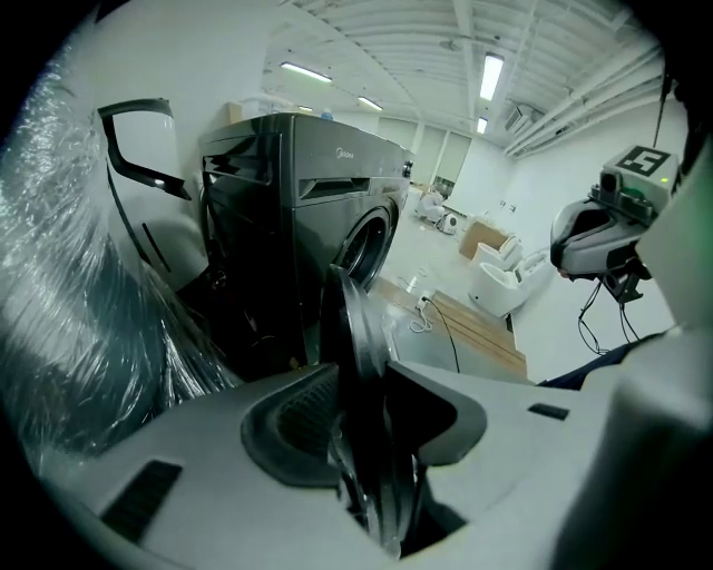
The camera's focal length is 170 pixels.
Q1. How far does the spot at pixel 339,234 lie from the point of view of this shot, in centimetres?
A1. 36.1

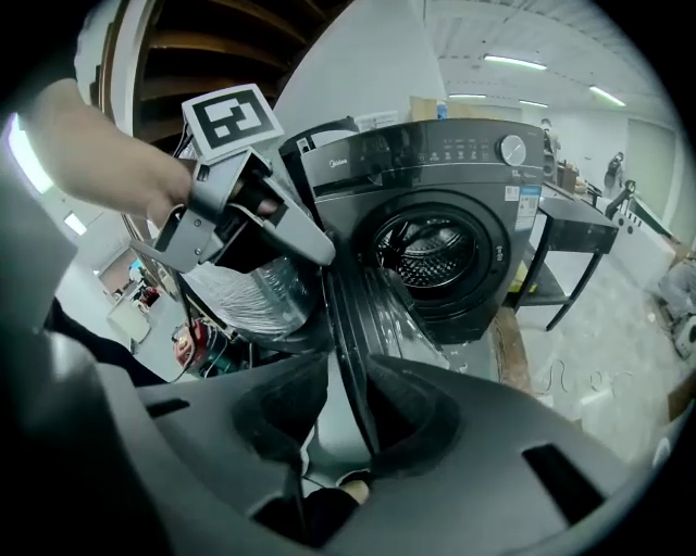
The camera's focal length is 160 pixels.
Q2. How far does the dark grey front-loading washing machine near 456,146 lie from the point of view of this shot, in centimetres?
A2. 23.8

